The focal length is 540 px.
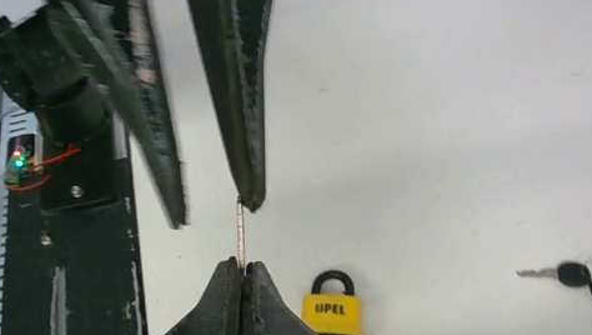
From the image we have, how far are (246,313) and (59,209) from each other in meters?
0.424

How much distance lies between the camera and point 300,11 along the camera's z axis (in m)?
0.647

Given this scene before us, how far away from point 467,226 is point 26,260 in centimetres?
38.0

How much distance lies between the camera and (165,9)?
2.152 ft

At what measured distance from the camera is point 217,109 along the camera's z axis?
0.148 meters

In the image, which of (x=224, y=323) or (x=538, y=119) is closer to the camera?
(x=224, y=323)

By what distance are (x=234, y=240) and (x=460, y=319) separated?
19.3 cm

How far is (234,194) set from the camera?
491mm

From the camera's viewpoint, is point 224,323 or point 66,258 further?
point 66,258

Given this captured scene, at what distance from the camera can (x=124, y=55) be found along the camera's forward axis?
122 millimetres

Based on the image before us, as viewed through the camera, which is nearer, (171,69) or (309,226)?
(309,226)

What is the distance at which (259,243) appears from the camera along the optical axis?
0.460 metres

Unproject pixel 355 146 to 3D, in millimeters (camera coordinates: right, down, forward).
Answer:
(55, -19, 524)

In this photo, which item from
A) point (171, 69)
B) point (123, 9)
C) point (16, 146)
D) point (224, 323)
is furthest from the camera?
point (171, 69)

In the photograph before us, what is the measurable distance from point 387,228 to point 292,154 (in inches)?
4.52

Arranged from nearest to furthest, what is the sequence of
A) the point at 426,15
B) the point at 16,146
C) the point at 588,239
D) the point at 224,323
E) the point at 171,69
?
1. the point at 224,323
2. the point at 588,239
3. the point at 16,146
4. the point at 171,69
5. the point at 426,15

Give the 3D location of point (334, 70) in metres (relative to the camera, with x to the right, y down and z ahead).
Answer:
(0.039, -0.101, 0.587)

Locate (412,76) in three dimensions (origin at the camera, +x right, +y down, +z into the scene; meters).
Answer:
(0.119, -0.093, 0.581)

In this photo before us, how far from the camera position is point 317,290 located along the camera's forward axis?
0.424 metres

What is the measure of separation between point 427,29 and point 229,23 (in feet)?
1.753

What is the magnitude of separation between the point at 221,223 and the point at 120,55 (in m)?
0.358

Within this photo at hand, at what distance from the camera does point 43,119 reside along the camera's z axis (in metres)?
0.482

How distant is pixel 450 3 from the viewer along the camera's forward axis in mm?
653
